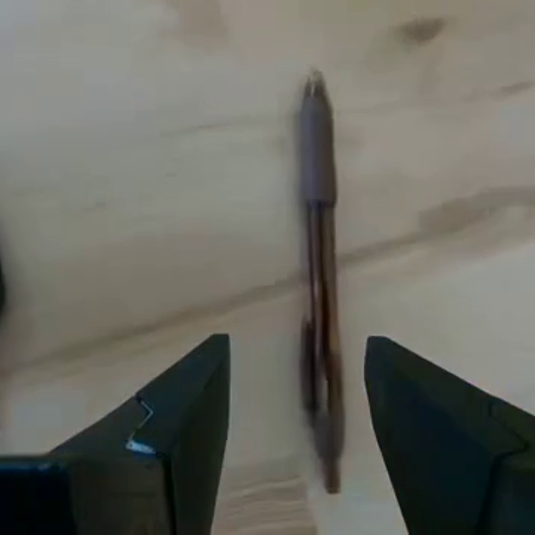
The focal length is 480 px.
wrist view, fingers at the brown pen at (321, 381), up or down?
Down
How far left or right should I steer the arm to line up with the brown pen at (321, 381)? [meters]
Right 0.013 m
How far is the brown pen at (321, 381) in front of your fingers, counting only the direction they point? [meters]
0.048 m
